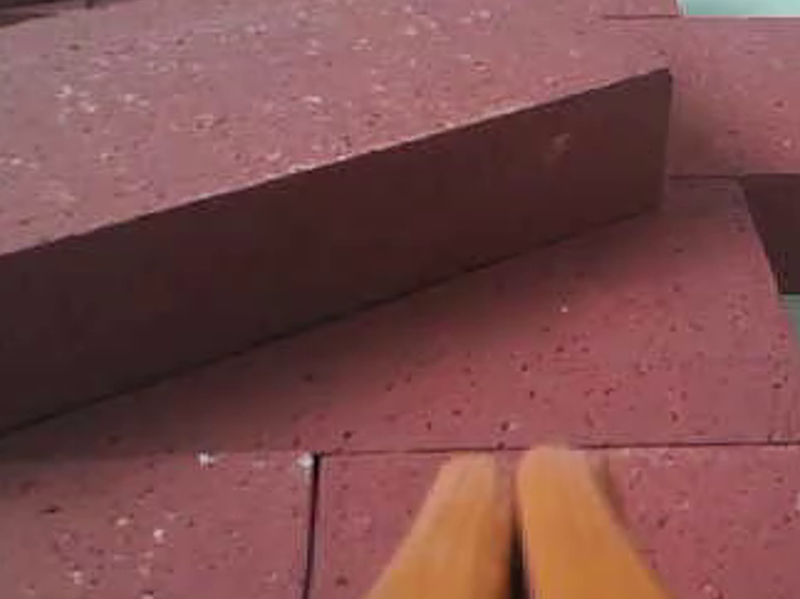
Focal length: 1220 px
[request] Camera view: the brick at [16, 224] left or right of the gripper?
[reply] left
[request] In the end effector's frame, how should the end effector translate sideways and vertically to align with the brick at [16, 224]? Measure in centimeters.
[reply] left by 11.4 and down by 2.7
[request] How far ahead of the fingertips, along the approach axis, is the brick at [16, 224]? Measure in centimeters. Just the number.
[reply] 16.2
